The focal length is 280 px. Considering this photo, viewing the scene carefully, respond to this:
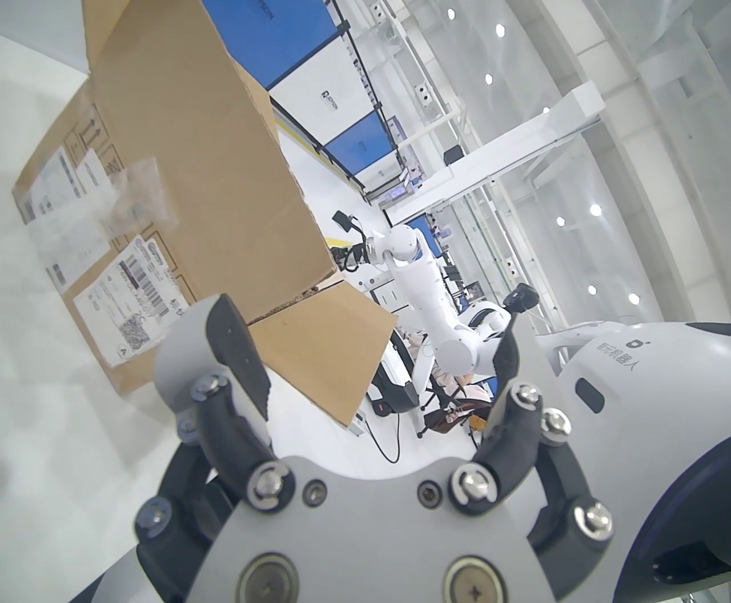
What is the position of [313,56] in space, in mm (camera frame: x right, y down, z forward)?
(-587, -2368, 2518)

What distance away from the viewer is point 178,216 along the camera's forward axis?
195mm

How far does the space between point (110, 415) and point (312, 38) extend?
3.258m

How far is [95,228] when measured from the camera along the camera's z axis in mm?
214

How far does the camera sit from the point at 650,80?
3.273m

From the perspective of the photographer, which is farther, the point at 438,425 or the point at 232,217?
the point at 438,425

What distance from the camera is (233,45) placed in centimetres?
210.9

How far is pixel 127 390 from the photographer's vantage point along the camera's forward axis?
25.2 centimetres

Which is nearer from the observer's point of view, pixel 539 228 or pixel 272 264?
pixel 272 264

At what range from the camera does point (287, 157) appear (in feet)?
9.402

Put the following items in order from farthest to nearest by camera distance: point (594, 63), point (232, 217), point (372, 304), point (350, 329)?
1. point (594, 63)
2. point (372, 304)
3. point (350, 329)
4. point (232, 217)

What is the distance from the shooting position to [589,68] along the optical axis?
3.693 meters

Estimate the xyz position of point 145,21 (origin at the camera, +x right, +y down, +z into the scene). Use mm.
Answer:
(-155, -190, 162)

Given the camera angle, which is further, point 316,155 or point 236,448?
point 316,155

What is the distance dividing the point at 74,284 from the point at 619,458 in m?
0.544

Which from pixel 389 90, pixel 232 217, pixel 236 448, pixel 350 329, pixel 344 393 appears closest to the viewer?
pixel 236 448

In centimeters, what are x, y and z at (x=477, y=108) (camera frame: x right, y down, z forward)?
(213.7, -396.7, 545.9)

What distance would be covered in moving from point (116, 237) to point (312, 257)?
0.582 ft

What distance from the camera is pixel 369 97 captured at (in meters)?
3.352

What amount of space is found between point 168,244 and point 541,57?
255.85 inches

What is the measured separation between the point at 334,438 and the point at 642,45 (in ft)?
19.619

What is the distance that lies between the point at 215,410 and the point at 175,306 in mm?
187

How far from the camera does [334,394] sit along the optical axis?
9.03 inches
